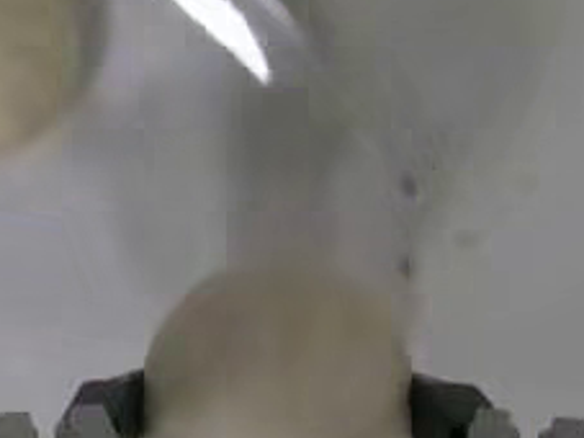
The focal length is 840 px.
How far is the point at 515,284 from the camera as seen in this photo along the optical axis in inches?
14.71

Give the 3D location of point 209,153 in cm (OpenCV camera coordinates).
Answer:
(-3.2, -2.5, 32.5)

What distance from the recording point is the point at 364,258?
1.151 ft

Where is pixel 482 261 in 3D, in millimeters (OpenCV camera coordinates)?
(81, 18, 369)

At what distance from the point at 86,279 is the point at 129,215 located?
0.030 metres

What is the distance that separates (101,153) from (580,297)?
217 mm

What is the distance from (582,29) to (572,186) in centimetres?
6.8

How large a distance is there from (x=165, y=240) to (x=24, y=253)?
54 millimetres

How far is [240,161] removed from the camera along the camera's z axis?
1.080ft

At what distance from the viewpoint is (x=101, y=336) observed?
0.324 metres

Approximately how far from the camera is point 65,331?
320 millimetres

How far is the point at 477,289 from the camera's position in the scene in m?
0.369

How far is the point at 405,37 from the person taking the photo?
353mm

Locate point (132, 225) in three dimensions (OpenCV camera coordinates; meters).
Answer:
(-0.062, 0.002, 0.323)

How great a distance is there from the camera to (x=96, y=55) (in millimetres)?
315

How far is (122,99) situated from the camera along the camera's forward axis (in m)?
0.314
